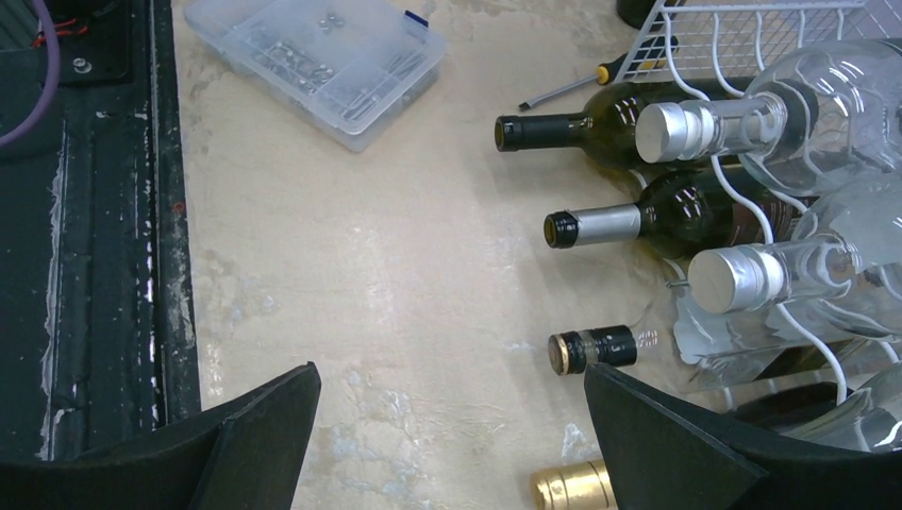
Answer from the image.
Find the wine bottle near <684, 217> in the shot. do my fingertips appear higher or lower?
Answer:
Lower
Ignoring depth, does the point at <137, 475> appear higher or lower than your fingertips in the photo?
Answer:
Lower
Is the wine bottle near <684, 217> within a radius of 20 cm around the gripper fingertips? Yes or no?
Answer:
No
